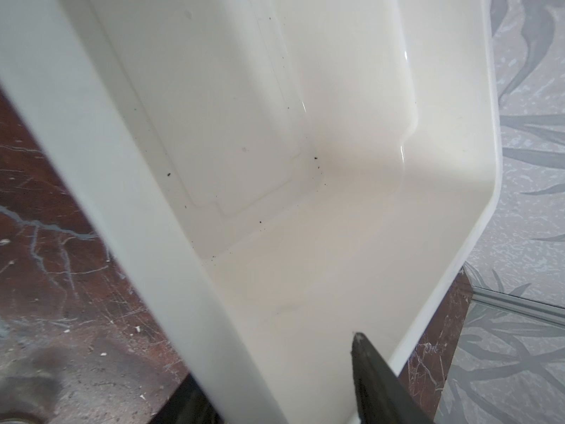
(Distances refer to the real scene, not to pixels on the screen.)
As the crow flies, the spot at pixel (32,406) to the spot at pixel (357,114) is 0.33 m.
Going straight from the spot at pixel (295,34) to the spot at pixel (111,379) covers 0.32 m.
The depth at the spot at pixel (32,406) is 0.17 m.
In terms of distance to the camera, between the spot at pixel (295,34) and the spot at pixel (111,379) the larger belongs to the spot at pixel (295,34).
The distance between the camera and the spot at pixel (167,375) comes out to 0.22 m.
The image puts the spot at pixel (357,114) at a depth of 0.23 m.
